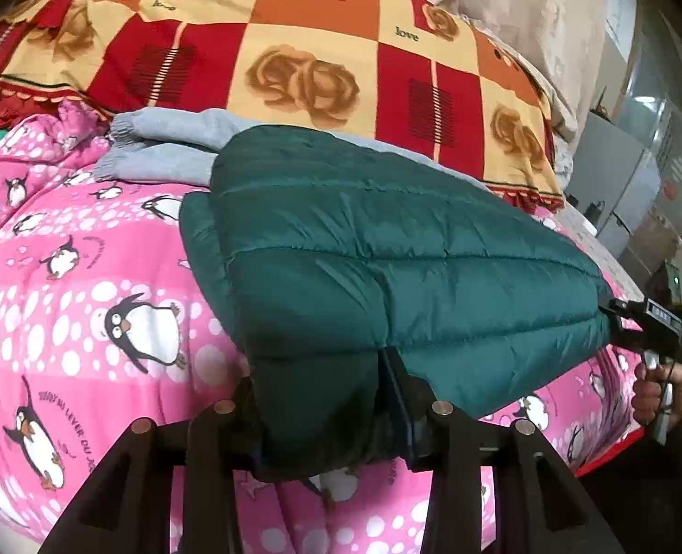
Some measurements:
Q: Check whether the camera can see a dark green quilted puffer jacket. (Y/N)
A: Y
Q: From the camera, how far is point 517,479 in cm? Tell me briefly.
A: Seen from the camera, point 517,479 lies at a depth of 4.6 cm.
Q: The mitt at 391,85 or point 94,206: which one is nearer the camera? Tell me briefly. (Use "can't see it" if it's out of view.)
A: can't see it
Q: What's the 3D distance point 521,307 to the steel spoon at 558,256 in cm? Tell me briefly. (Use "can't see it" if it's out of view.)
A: can't see it
